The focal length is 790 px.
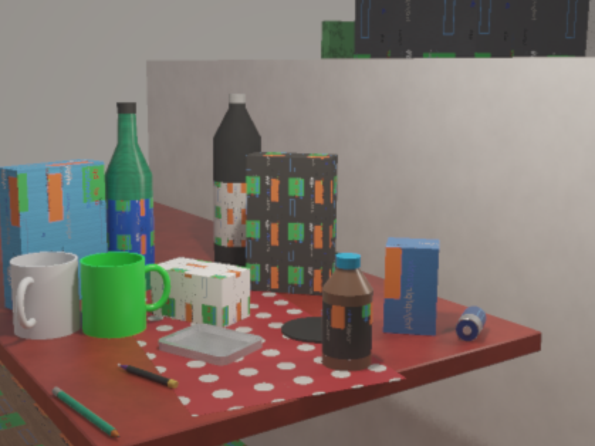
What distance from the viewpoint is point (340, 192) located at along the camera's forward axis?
178.6 centimetres

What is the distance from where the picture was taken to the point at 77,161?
1.228 meters

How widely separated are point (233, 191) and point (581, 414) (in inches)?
27.53

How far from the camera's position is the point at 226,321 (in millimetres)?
1104

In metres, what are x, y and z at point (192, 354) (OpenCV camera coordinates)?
(-0.130, 0.163, 0.983)

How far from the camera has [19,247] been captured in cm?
113.9

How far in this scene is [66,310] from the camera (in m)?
1.061

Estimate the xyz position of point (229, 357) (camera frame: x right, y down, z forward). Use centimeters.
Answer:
(-8.3, 16.4, 96.6)

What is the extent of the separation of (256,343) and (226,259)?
17.14 inches

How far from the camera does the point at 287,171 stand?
1236mm

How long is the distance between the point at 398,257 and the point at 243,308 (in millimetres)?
239

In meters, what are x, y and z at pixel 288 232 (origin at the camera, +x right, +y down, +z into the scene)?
(-0.014, 0.015, 1.254)

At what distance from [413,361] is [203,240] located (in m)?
0.771

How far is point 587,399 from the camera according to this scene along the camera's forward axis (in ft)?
4.226

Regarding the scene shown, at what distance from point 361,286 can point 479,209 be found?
575 mm

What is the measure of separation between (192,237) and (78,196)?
502 millimetres

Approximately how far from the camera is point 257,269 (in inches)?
50.29

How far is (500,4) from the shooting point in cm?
209.1
